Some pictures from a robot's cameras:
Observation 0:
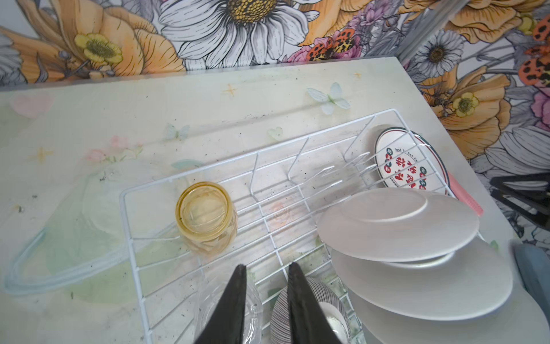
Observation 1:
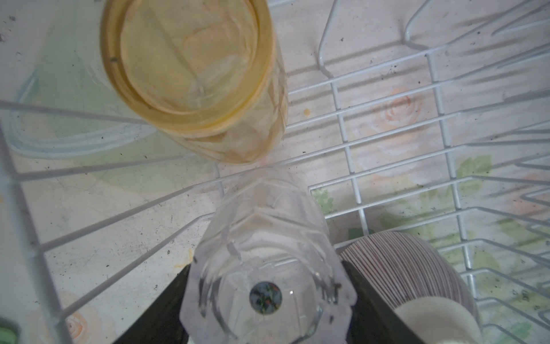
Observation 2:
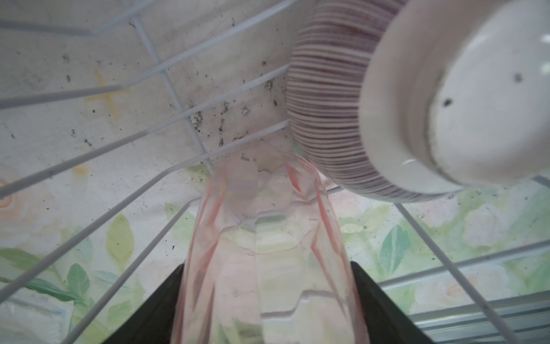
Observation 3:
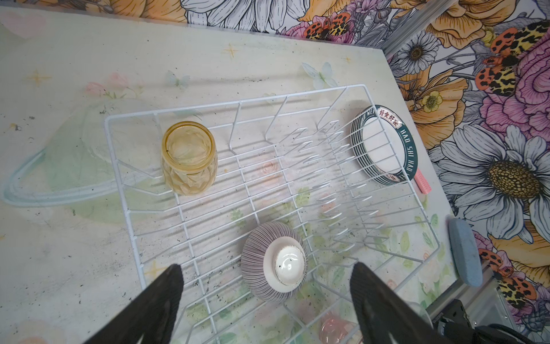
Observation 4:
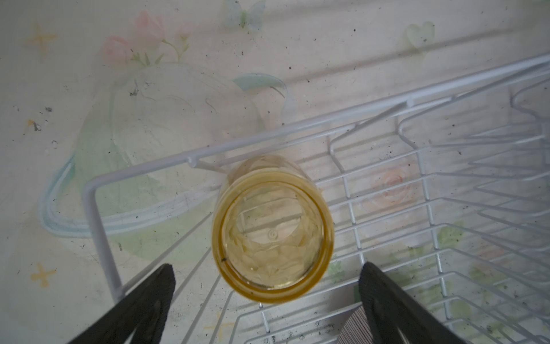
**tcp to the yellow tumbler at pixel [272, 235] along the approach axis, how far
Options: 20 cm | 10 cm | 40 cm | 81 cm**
10 cm

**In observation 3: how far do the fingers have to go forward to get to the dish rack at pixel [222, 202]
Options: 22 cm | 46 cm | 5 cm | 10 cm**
22 cm

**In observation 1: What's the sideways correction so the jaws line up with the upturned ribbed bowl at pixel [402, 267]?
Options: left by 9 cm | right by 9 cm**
right by 9 cm

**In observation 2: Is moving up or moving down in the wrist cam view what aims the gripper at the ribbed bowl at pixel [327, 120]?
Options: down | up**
up

